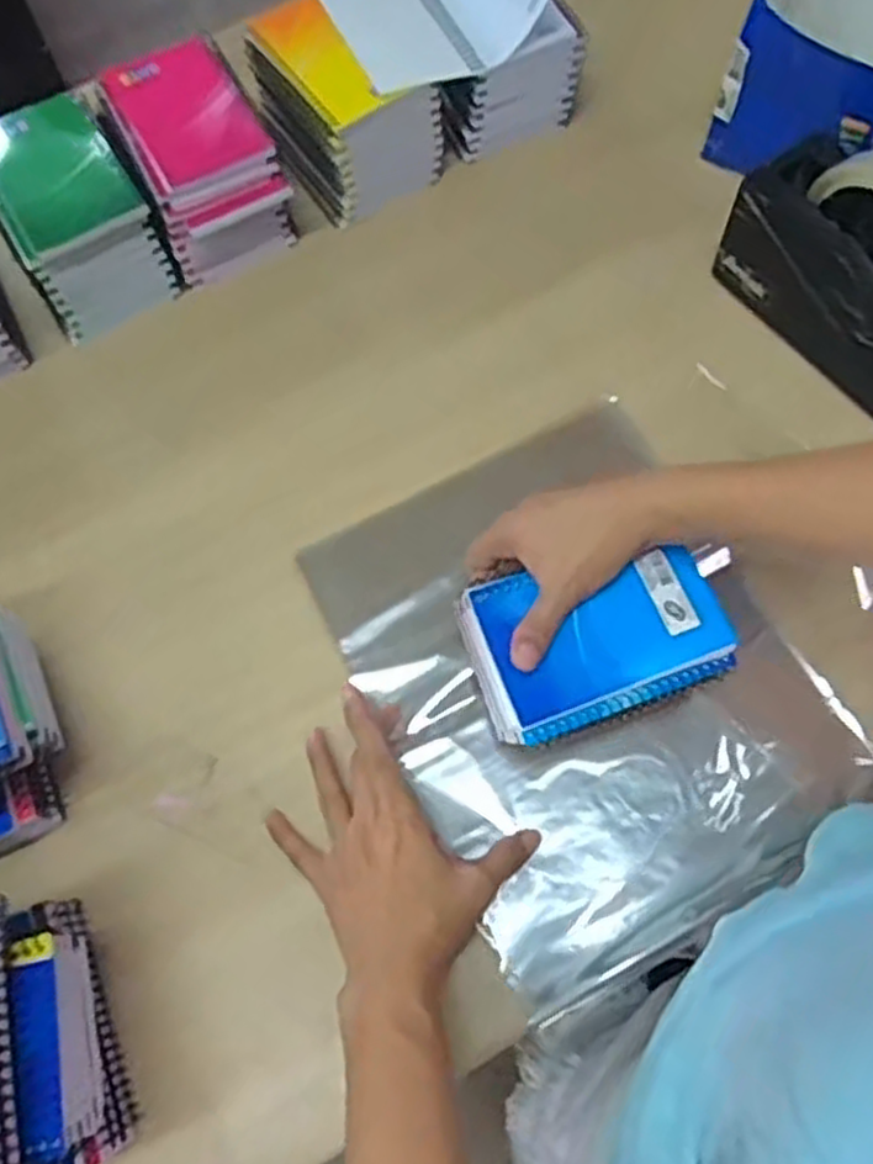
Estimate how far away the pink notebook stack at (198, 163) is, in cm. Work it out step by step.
Opposite edges: (151, 53), (255, 264)
Physical span ~ 17.8 cm
Span in pixels = sqrt((255 - 151)**2 + (264 - 53)**2) = 235 px
Focal length ~ 900 px
Distance from the camera = focal length * physical span / span in pixels = 900 * 17.8 / 235 = 68.2 cm
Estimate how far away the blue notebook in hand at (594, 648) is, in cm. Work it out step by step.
Opposite edges: (475, 677), (718, 597)
Physical span ~ 14.3 cm
Span in pixels = sqrt((718 - 475)**2 + (677 - 597)**2) = 256 px
Distance from the camera = focal length * physical span / span in pixels = 900 * 14.3 / 256 = 50.3 cm
